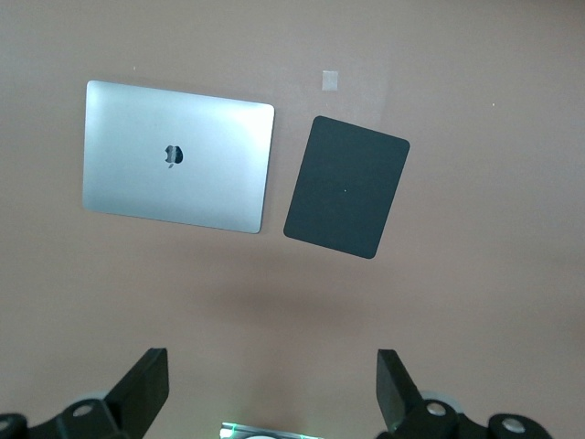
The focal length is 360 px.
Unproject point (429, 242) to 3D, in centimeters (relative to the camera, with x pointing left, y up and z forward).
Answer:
(-22.8, -3.3, 60.4)

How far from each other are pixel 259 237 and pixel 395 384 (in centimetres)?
49.9

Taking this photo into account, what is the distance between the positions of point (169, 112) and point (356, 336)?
1.624 feet

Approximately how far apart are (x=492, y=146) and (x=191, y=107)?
0.492m

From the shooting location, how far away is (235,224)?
1.957 ft

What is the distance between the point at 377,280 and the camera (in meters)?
0.616

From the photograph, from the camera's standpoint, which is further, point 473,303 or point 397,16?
point 473,303

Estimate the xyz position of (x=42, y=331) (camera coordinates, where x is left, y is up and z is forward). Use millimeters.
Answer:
(466, -199, 646)

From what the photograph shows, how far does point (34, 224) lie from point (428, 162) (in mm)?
683

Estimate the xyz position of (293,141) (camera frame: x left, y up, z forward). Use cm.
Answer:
(0.2, 13.5, 58.1)

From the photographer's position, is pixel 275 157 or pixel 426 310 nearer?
pixel 275 157

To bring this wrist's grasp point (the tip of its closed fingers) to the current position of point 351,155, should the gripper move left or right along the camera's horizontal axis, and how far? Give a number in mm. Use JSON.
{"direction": "right", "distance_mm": 102}

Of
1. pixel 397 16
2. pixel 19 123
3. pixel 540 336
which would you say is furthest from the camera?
pixel 540 336

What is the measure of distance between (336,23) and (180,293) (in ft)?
1.700

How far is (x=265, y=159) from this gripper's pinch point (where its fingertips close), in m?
0.446

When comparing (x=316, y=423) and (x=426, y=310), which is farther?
(x=316, y=423)

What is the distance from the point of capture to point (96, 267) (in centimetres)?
62.3

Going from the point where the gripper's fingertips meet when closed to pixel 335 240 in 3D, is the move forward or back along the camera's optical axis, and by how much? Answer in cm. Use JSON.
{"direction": "forward", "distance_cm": 44.2}

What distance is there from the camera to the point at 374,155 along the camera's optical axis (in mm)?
581

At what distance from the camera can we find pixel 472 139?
1.884ft

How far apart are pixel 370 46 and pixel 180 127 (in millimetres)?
329

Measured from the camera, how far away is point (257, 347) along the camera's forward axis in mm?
642

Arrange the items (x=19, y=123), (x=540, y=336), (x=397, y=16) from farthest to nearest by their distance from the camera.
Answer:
(x=540, y=336)
(x=19, y=123)
(x=397, y=16)

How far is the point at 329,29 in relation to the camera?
1.809 ft

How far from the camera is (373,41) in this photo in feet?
1.814

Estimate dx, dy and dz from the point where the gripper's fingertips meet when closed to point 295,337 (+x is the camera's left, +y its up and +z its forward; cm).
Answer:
(-1.1, -14.4, 47.3)

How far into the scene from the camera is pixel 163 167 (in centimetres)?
58.2
